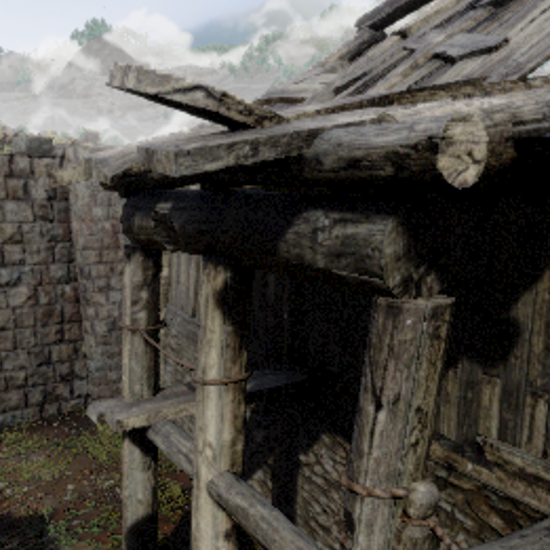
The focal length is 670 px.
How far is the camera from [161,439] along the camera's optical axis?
6674 mm

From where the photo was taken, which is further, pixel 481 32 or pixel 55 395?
pixel 55 395

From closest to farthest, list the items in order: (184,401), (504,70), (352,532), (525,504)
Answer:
(352,532) < (525,504) < (504,70) < (184,401)

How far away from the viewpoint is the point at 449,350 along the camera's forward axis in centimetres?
620

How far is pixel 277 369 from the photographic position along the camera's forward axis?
333 inches

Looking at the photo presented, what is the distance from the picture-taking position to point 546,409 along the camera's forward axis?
5.25 meters

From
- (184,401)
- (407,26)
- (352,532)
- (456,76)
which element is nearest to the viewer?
(352,532)

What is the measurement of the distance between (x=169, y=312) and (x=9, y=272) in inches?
183

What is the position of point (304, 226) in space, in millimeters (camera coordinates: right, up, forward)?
(181, 277, 4187)

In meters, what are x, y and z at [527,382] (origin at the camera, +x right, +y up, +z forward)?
(2.06, -0.89, 5.43)

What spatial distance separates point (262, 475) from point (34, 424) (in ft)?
24.7

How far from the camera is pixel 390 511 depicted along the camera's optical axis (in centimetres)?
352

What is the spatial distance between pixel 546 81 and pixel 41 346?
14013 millimetres

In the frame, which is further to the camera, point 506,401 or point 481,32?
point 481,32

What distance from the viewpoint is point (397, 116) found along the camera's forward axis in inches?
135

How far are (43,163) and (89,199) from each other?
123 centimetres

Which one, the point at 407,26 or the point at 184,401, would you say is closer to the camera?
the point at 184,401

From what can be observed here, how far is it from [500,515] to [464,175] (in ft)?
12.3

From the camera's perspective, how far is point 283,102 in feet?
35.6

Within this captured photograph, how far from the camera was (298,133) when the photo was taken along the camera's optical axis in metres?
3.83

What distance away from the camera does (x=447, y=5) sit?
30.4 feet

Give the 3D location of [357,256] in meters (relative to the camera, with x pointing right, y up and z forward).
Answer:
(0.45, 0.09, 3.71)

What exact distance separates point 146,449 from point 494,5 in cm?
633
